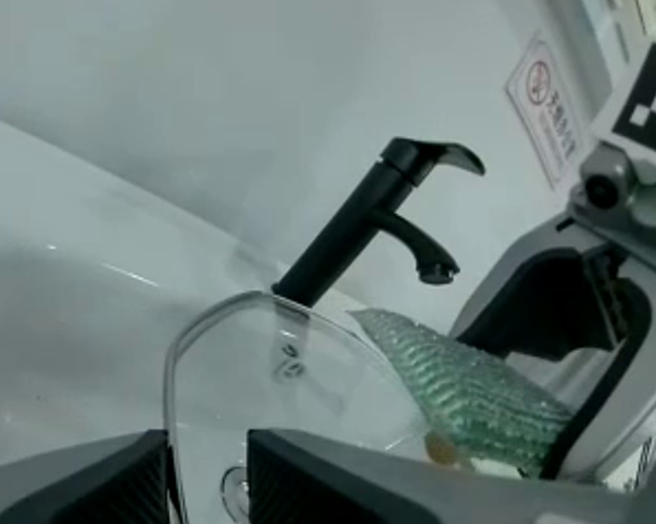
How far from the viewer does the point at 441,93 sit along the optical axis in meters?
0.40

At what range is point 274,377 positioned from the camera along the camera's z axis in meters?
0.28

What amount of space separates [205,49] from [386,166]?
0.19m

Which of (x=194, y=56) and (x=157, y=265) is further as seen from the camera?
(x=194, y=56)

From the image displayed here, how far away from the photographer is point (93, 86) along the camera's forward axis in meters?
0.22

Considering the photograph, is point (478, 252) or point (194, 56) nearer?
point (194, 56)

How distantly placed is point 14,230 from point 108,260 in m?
0.06

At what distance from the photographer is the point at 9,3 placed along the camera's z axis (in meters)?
0.15

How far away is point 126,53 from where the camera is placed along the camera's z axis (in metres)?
0.22

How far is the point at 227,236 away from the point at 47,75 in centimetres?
23.0

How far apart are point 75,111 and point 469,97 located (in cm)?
45.9

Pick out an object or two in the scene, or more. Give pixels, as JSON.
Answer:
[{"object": "round glass pot lid", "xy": [322, 377]}]

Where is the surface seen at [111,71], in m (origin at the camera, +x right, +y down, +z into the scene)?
(-0.175, -0.173, 0.224)

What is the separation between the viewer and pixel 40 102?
20.2cm

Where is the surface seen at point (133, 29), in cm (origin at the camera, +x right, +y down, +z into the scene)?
(-15.0, -20.6, 21.7)

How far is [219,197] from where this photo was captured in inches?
12.97

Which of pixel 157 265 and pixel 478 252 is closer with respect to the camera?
pixel 157 265

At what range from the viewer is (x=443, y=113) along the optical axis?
416 mm
